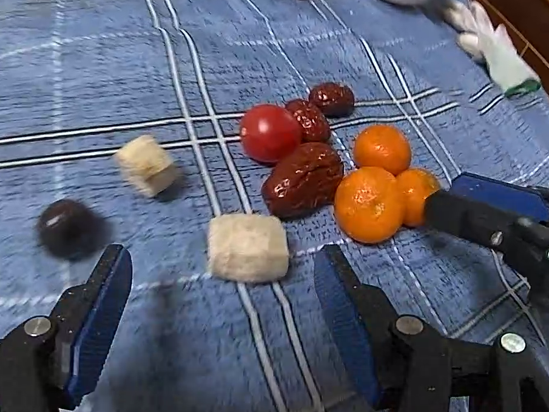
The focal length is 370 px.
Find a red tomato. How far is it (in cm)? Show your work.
Position in the image: (267, 130)
Edge pixels: (245, 153), (289, 113)
Size in pixels = sqrt((289 - 245)^2 + (153 - 113)^2) = 59 px
Physical size ≈ 3.0 cm
Distance from the camera = focal length * physical size / size in pixels = 370 * 3.0 / 59 = 18.8 cm
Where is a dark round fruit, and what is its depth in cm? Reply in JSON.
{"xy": [68, 228], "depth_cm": 13.4}
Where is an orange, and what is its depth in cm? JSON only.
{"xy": [369, 201], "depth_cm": 15.8}
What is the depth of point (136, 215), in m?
0.16
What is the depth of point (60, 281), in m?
0.14
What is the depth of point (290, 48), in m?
0.27
